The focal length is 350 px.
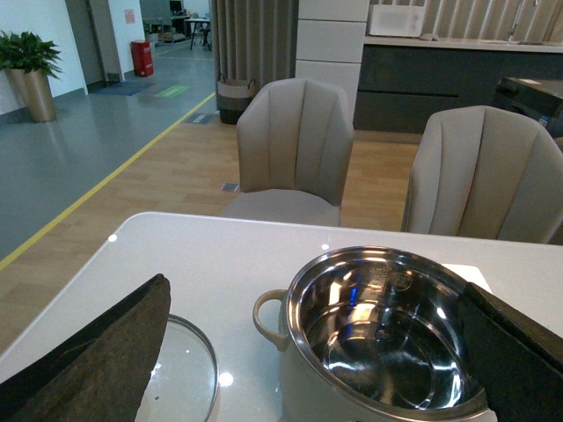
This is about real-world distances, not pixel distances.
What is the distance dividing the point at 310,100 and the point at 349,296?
1.139 metres

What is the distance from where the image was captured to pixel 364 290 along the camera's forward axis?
0.473m

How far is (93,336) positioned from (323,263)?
15.33 inches

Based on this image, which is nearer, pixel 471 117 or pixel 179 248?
pixel 179 248

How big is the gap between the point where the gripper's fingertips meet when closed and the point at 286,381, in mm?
328

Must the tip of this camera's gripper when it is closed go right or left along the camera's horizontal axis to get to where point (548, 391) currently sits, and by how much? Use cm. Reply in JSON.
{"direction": "right", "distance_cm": 4.5}

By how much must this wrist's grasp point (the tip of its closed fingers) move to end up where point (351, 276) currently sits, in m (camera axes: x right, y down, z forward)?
(0.085, 0.058, 0.362)

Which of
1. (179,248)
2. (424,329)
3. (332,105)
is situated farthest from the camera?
(332,105)

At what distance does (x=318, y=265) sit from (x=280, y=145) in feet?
3.732

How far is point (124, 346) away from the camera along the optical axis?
75 millimetres

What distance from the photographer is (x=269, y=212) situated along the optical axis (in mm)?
1420

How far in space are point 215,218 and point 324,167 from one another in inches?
30.21

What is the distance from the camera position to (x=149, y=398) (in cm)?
43.9

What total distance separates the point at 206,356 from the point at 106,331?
46.2 centimetres

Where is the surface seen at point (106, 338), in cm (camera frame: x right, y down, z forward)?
(-3.6, 2.5, 7.2)

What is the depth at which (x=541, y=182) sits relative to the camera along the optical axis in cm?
105.1

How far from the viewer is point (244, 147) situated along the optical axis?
57.71 inches

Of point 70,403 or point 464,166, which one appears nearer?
point 70,403

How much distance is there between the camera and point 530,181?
42.31 inches

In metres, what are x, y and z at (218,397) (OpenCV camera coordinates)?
(-0.079, 0.233, 0.446)

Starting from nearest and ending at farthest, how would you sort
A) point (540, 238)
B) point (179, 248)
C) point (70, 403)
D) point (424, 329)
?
point (70, 403) → point (424, 329) → point (179, 248) → point (540, 238)

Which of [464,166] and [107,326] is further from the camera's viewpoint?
[464,166]

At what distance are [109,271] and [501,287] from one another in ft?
2.412

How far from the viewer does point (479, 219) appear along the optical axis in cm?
119.0

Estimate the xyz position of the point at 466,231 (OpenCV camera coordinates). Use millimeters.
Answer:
(653, 55, 1224)

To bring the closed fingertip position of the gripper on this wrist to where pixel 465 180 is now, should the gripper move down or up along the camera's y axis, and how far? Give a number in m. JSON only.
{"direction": "up", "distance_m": 0.139}

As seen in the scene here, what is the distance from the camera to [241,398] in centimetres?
44.6
